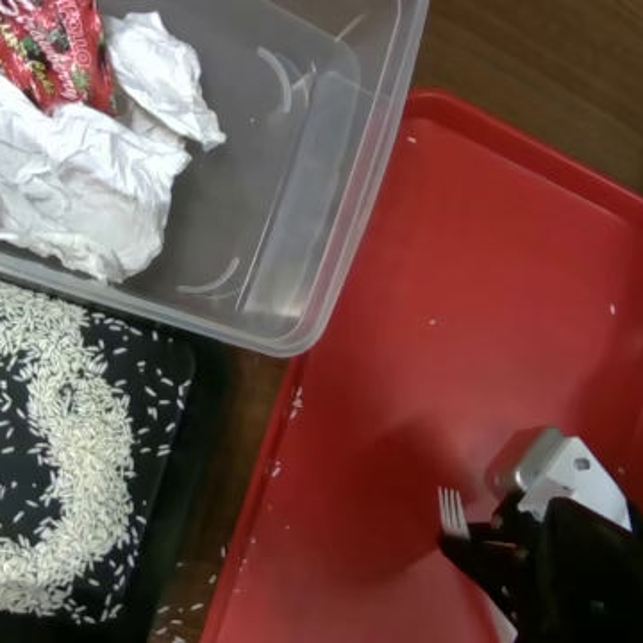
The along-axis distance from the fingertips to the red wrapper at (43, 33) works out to 0.231 metres.
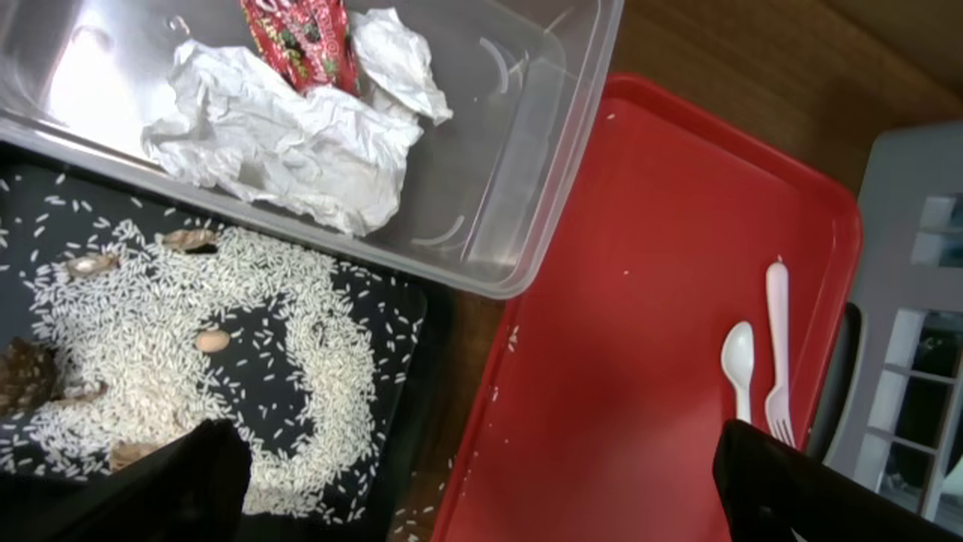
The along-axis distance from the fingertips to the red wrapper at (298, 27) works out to 0.231 metres.
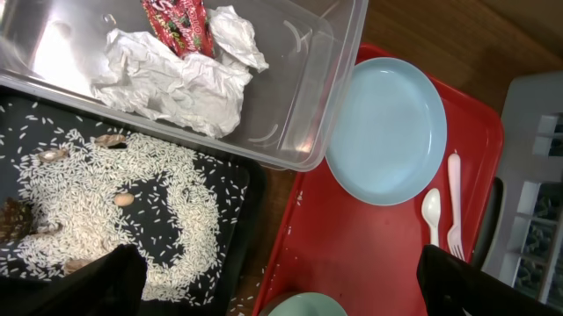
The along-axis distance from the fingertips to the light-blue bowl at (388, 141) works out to 0.278 metres.
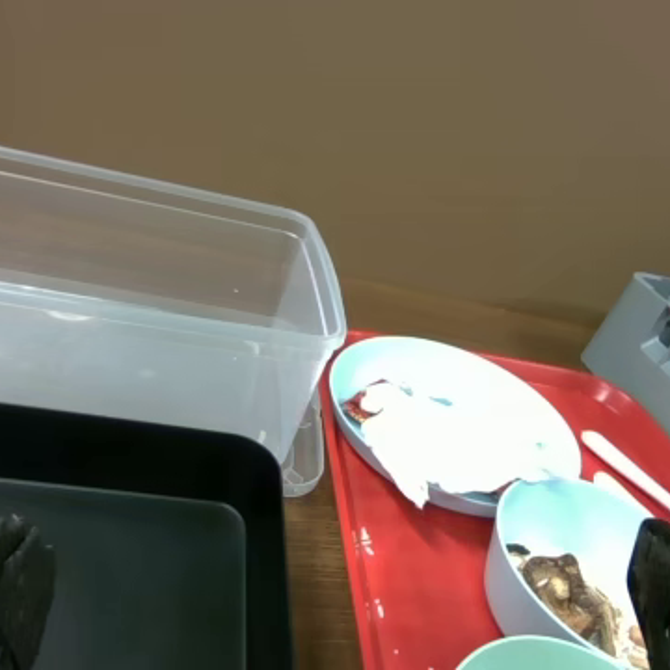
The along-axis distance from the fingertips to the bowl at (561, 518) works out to 0.198 metres.
